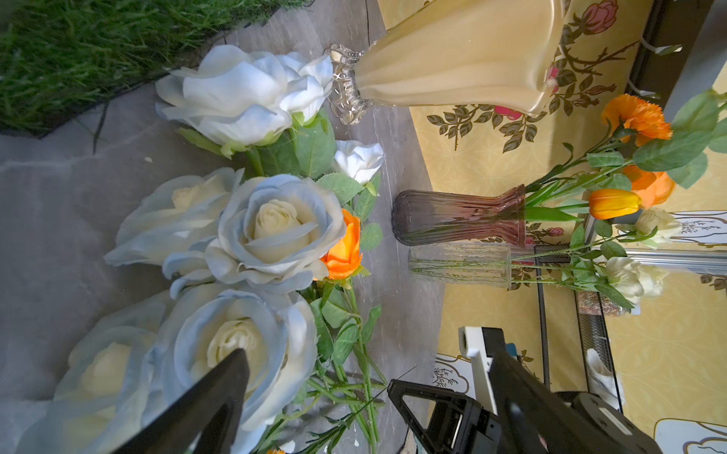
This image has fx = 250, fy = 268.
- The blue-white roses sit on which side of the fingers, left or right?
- left
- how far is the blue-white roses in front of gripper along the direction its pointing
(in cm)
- 6.8 cm
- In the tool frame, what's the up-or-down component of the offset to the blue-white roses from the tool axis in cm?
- up 1.5 cm
